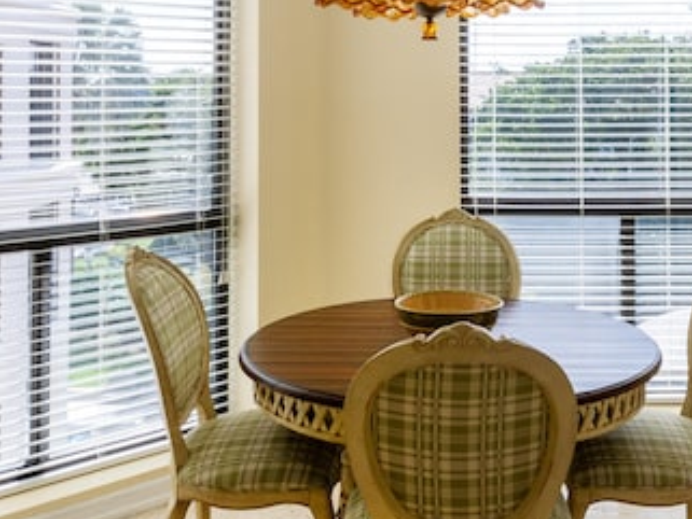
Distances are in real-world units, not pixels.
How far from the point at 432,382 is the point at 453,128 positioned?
7.73 ft

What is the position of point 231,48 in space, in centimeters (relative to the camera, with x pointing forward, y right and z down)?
(368, -47, -87)

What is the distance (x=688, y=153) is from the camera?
391 cm

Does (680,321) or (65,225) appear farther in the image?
(680,321)

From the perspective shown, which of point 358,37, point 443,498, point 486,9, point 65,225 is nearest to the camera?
point 443,498

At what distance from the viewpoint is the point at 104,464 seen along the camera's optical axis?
342 cm

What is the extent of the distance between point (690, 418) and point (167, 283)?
165 cm

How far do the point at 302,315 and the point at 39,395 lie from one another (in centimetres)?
107

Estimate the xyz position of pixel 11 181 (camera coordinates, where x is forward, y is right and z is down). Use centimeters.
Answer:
(312, -115, -27)

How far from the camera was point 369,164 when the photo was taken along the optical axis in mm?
3885

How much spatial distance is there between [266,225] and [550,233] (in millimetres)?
1285

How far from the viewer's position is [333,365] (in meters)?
2.33

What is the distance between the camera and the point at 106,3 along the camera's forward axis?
3313 millimetres

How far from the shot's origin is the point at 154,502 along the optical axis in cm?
342

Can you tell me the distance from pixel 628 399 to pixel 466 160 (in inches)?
77.0

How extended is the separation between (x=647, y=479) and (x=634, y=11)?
7.74ft

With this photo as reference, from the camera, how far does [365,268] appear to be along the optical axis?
3.92 metres

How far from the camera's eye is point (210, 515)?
9.70ft

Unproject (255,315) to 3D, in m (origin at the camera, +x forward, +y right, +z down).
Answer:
(3.68, -0.37, 0.23)

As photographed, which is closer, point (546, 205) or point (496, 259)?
point (496, 259)

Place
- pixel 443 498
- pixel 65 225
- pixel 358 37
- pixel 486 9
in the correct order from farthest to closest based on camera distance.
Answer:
pixel 358 37 → pixel 65 225 → pixel 486 9 → pixel 443 498

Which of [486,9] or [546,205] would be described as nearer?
[486,9]

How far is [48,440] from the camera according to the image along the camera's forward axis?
3.31 meters
